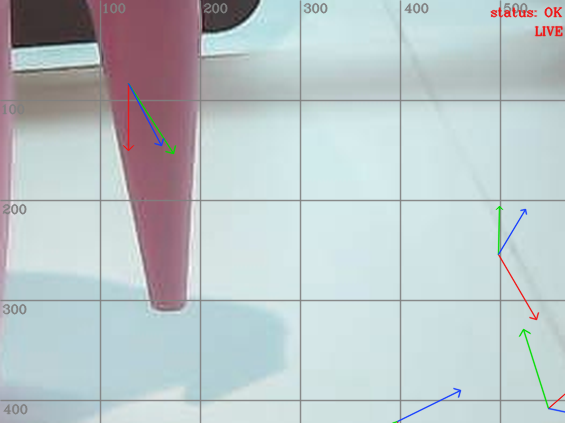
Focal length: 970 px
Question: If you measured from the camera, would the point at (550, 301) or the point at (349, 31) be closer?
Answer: The point at (550, 301)

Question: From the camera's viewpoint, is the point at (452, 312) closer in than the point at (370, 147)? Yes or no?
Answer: Yes

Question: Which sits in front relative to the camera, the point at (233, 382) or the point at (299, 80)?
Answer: The point at (233, 382)

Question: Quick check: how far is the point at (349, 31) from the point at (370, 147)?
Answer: 214 millimetres

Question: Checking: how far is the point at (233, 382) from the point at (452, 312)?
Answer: 103 millimetres

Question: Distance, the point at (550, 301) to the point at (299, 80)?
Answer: 296 millimetres

